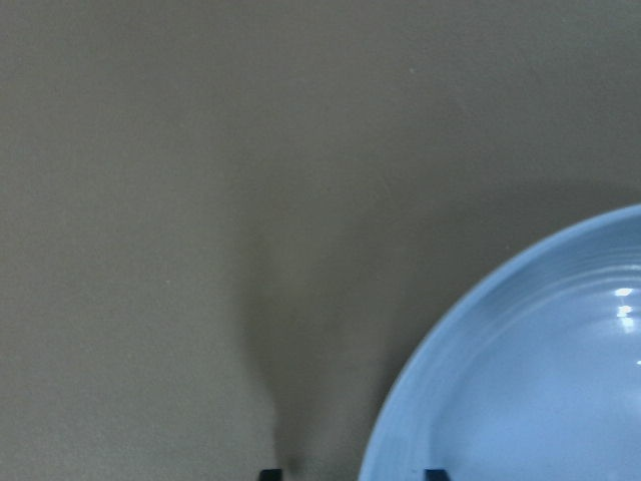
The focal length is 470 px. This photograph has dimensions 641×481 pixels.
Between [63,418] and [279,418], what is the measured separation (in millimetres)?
70

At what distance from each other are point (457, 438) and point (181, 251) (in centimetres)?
11.0

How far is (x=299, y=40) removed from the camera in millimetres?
141

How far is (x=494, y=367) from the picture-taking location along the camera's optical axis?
156 millimetres

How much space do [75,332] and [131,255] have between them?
3.1 centimetres

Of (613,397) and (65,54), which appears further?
(613,397)

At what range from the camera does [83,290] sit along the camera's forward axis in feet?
0.48

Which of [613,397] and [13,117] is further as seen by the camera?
[613,397]

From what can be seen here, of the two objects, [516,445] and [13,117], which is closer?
[13,117]

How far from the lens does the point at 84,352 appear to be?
0.485 feet

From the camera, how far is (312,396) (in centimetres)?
15.7

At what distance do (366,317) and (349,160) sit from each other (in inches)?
2.03

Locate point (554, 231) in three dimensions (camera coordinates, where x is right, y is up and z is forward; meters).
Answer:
(0.079, 0.004, 0.157)

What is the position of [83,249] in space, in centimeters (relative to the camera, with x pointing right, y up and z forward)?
(-7.3, -0.2, 14.3)

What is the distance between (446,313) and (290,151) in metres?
0.07

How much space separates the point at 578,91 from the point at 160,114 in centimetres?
13.3

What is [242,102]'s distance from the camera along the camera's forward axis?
142 mm

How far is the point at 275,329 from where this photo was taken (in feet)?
0.50

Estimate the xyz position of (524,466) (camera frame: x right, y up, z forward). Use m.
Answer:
(0.069, -0.076, 0.159)

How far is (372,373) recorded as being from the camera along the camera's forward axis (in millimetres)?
158

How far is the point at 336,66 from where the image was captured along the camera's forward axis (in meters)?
0.14
